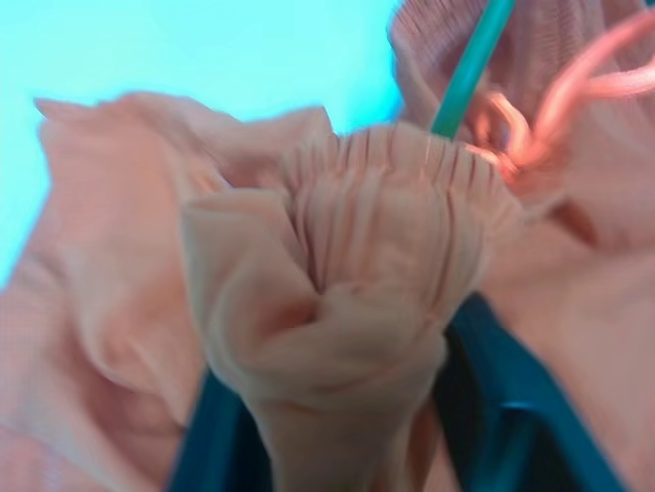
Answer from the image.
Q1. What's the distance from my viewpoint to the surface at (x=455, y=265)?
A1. 6.5 cm

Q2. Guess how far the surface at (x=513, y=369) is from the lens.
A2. 6.2 cm

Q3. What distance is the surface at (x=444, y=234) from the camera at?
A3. 6.4 cm

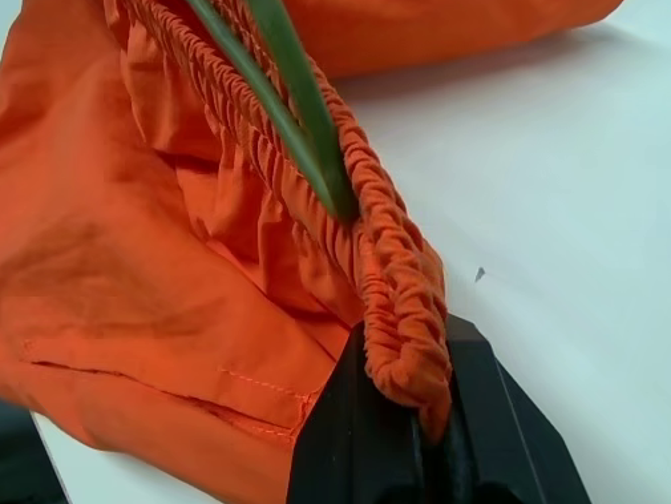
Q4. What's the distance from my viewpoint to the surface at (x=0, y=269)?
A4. 18.0 cm

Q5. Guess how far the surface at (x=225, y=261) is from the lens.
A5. 16.6 cm

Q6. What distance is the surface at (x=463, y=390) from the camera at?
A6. 6.6 cm

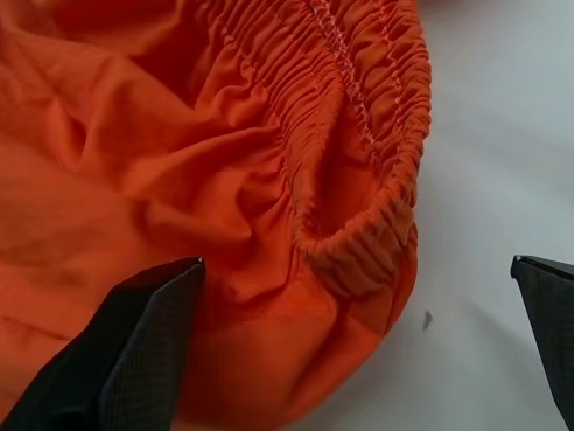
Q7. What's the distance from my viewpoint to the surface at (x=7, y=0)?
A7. 14.3 cm

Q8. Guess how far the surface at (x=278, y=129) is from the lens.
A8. 12.8 cm

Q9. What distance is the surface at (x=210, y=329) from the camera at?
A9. 9.4 cm

